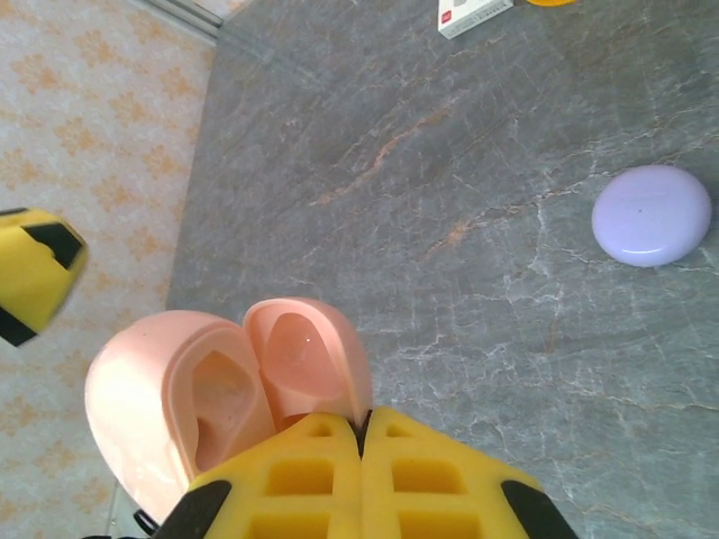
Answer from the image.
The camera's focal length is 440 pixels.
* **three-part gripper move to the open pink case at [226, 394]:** Left 2.6 centimetres, up 1.5 centimetres and back 0.5 centimetres.
